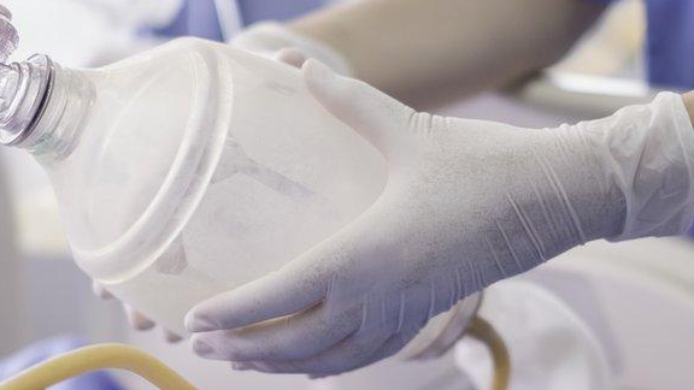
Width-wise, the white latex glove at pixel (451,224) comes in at 0.12 metres.
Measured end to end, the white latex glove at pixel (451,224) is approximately 0.23 metres.
